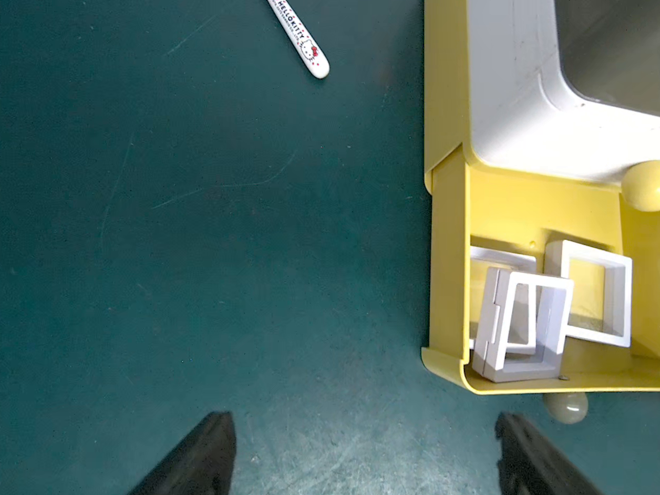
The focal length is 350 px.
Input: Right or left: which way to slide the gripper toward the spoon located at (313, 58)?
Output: left
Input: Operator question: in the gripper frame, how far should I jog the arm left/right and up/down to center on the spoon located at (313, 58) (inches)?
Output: left: 1.6 / up: 3.2
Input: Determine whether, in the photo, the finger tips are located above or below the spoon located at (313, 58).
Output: below
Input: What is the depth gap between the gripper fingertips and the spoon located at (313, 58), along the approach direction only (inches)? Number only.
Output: 9.3
